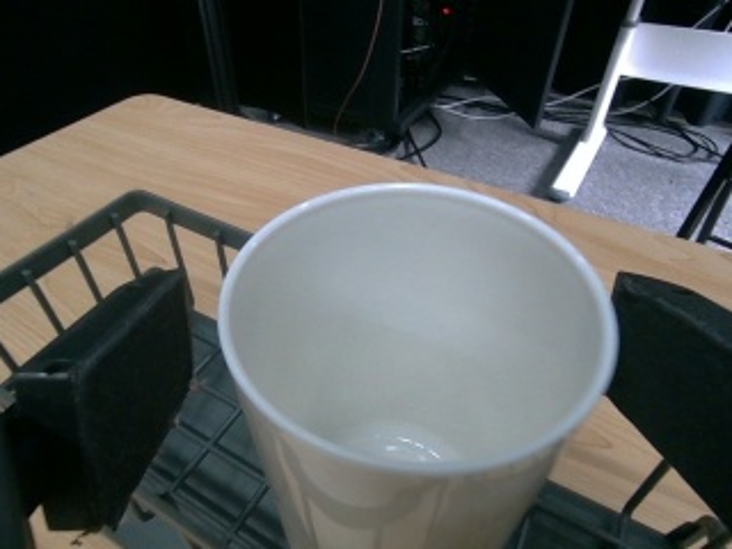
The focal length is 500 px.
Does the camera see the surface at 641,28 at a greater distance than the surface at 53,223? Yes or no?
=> yes
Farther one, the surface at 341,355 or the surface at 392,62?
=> the surface at 392,62
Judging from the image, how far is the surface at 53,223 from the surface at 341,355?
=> 319 mm
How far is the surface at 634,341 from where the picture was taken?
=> 85 mm
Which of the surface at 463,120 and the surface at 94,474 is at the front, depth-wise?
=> the surface at 94,474
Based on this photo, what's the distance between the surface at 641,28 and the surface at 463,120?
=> 594 mm
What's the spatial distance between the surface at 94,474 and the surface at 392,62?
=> 1436 mm
